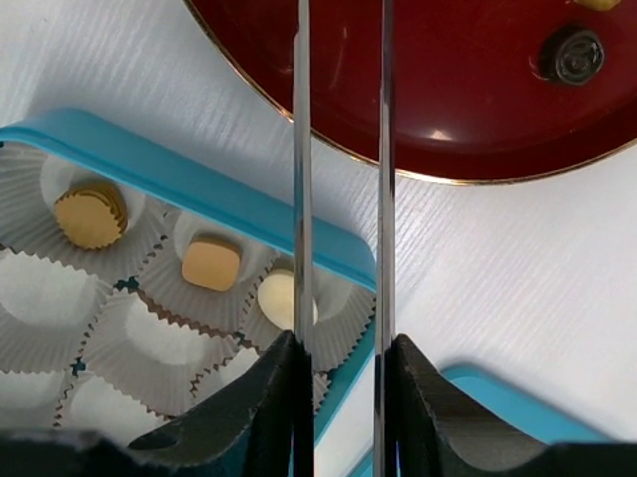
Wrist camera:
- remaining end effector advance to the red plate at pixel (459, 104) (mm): 144
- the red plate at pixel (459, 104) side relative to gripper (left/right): right
